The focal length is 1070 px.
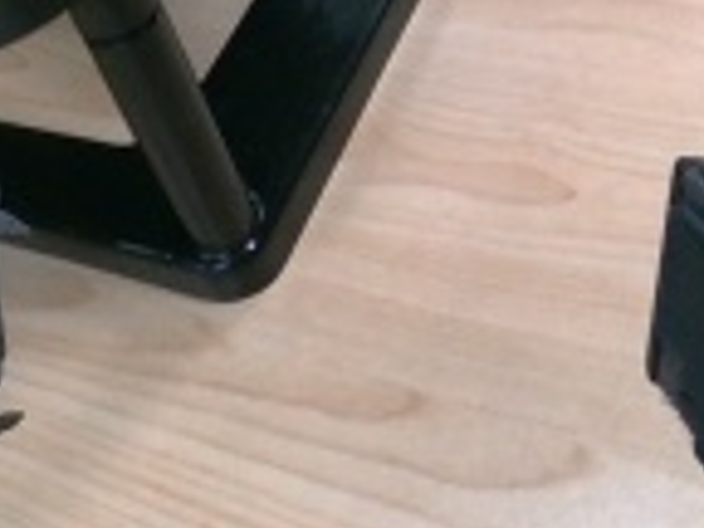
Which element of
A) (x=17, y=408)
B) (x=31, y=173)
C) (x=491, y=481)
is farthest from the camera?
(x=31, y=173)

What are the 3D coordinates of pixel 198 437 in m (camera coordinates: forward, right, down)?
(0.221, -0.032, 0.036)

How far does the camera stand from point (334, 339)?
228 millimetres

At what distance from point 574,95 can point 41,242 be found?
0.133 m

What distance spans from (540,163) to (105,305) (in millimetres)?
105

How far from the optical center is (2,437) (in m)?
0.231

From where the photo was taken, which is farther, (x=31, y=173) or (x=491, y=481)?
(x=31, y=173)

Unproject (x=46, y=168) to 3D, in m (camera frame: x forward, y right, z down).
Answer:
(0.261, -0.077, -0.024)

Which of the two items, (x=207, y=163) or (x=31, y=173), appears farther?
(x=31, y=173)

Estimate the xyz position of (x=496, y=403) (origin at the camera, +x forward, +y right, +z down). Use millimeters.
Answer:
(213, 27, 27)

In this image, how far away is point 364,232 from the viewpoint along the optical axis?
24.3 cm

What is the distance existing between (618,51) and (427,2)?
0.173ft

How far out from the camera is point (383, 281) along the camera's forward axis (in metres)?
0.234

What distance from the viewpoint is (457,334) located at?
22.4cm

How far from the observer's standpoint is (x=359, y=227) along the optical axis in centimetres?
24.4

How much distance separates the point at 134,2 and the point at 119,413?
9.2 centimetres

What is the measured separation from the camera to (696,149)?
0.238 m

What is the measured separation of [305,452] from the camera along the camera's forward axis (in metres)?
0.215

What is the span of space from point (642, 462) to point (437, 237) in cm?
6.5

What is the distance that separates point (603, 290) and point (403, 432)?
5.0 cm

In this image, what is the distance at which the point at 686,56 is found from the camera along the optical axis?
255 millimetres

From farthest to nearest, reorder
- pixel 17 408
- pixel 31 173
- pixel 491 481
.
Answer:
pixel 31 173 → pixel 17 408 → pixel 491 481
